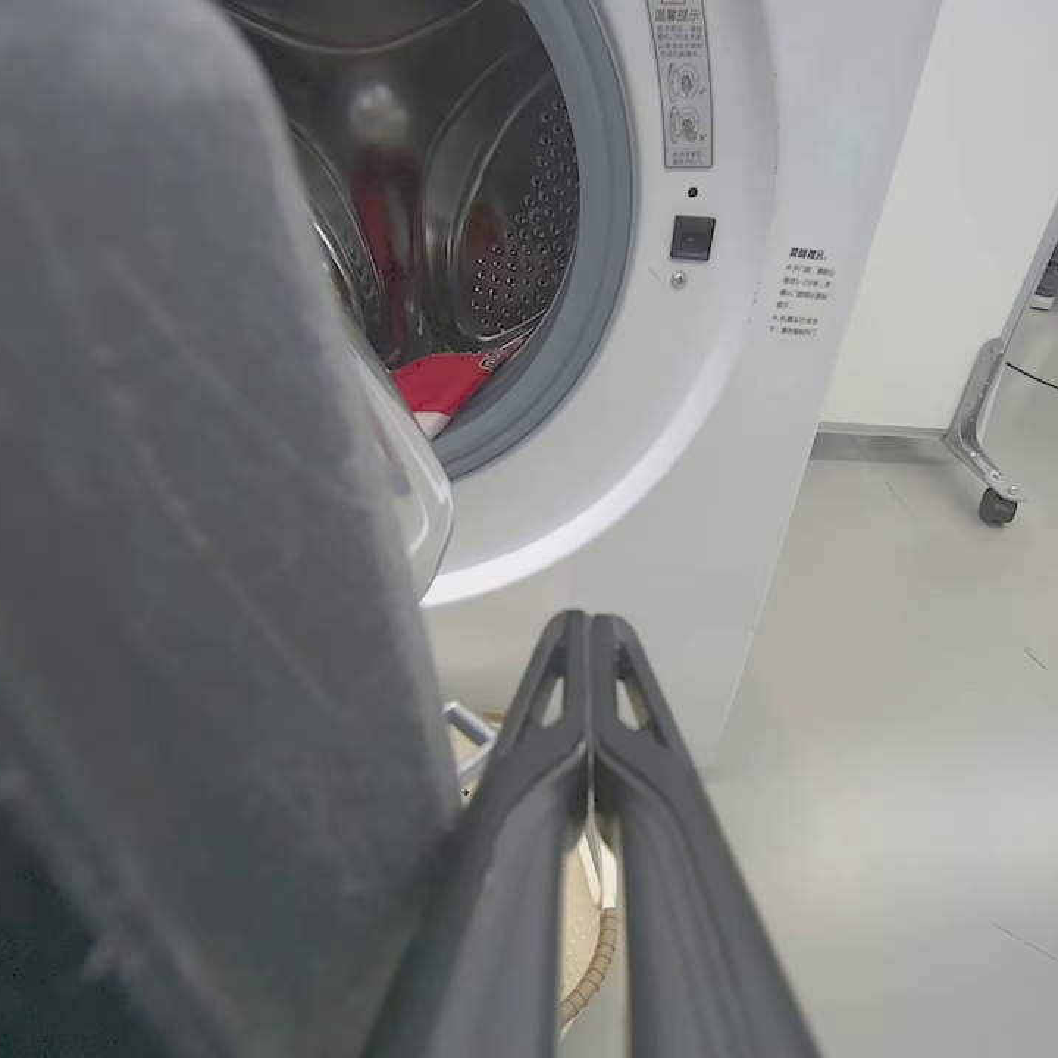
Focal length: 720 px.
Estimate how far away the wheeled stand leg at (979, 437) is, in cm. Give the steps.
Actual size ~ 24.8 cm
Edge pixels: (971, 371), (991, 524)
Apparent size = sqrt((991 - 971)**2 + (524 - 371)**2) = 154 px
Distance = focal length * actual size / apparent size = 720 * 24.8 / 154 = 115.9 cm
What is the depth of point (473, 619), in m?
0.484
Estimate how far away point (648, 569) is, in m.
0.479
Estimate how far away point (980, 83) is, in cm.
85.6
